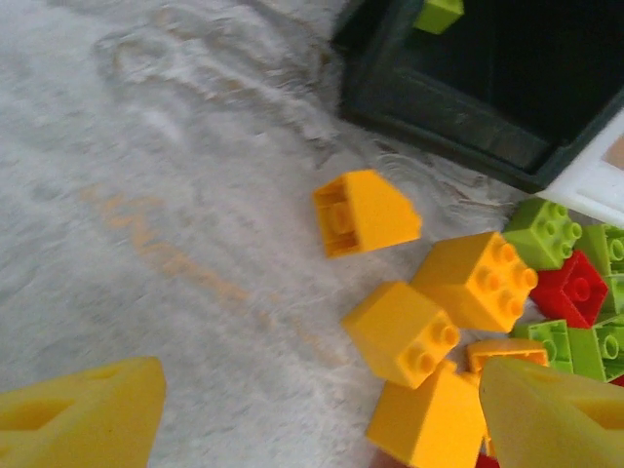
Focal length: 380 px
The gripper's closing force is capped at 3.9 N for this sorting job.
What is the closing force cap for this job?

The closing force is capped at 3.9 N.

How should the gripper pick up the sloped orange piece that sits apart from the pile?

Line the fingers up with two opposite flat sides and close gently so it doesn't slip along the slope.

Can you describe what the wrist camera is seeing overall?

Toy building bricks in orange, green and red are gathered toward the right side of a worn grey surface. A dark open container sits at the top right with a green piece in it. Two yellow gripper fingers show at the bottom corners.

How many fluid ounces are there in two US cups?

16 fluid ounces

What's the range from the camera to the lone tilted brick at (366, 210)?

0.148 m.

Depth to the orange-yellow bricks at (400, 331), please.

0.155 m.

